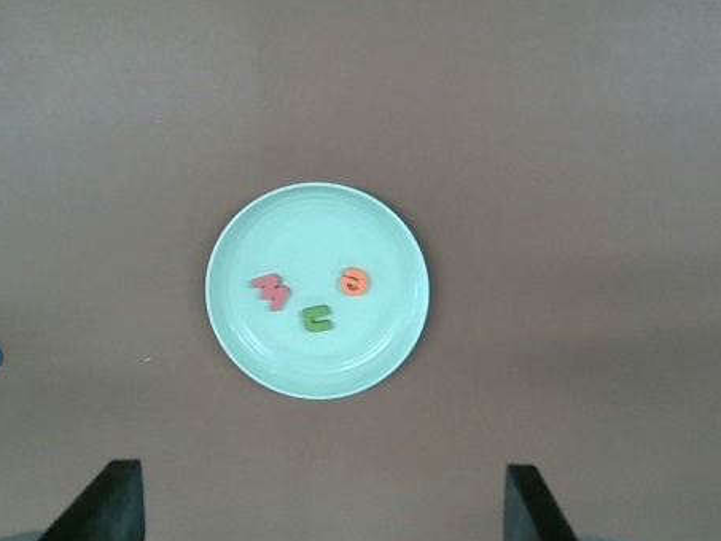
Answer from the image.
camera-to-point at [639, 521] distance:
61.5 cm.
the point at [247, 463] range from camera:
61.2 cm.
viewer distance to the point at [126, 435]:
60.9 cm.
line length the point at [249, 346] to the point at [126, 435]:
15.9 cm.
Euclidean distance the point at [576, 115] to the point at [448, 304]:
20.5 cm.
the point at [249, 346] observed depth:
57.5 cm.
